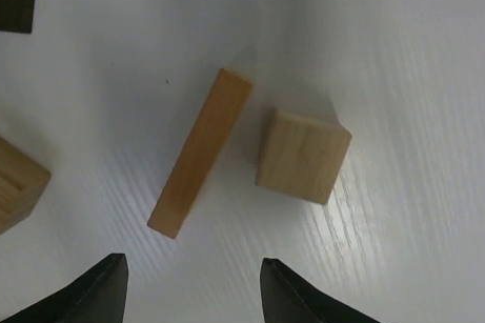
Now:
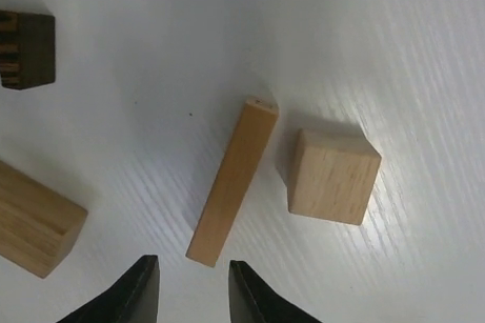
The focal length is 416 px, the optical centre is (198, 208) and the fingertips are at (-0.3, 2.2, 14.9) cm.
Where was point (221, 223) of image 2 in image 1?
[185, 194]
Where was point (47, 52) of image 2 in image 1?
out of view
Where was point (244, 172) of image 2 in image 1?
[214, 142]
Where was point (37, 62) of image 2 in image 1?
[13, 4]
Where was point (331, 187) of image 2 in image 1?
[300, 162]
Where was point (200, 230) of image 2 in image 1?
[163, 200]
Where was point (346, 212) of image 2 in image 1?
[313, 189]
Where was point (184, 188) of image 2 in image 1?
[152, 156]
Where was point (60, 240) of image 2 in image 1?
[17, 196]
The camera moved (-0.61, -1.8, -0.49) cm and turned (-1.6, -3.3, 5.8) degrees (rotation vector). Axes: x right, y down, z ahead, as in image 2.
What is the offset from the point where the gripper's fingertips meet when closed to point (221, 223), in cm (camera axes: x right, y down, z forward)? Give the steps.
Same point in image 1: (185, 194)
Lens distortion: small
Corrected for the turn = (185, 194) rotated by (1.6, 3.3, -5.8) degrees = (207, 183)
Parallax in y = 183 - 223 = -40 px
Pixels from centre = 183 - 208 = -25 px
Depth = (focal length * move down - pixels from centre * move ahead) / parallax = (416 * (-1.8) - (-25) * (-0.49)) / (-40) = (-748.8 - 12.25) / (-40) = -761.05 / (-40) = 19.0 cm
Right of the camera = (x - centre x) * depth / focal length = (221 - 198) * 19.0 / 416 = 1.1 cm
Down from the camera = (y - centre y) * depth / focal length = (223 - 208) * 19.0 / 416 = 0.7 cm
Offset = (right, down, depth) - fingertips = (1.1, 0.7, 19.0) - (-0.3, 2.2, 14.9) = (1.4, -1.5, 4.1) cm
Between the fingers? no
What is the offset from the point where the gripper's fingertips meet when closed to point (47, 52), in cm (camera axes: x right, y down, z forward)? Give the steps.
Same point in image 1: out of view, so can't triangulate
Depth by eye: about 18.2 cm
Right of the camera = (x - centre x) * depth / focal length = (47 - 198) * 18.2 / 416 = -6.6 cm
Down from the camera = (y - centre y) * depth / focal length = (52 - 208) * 18.2 / 416 = -6.8 cm
Offset = (right, down, depth) - fingertips = (-6.6, -6.8, 18.2) - (-0.3, 2.2, 14.9) = (-6.3, -9.0, 3.3) cm
Between the fingers? no
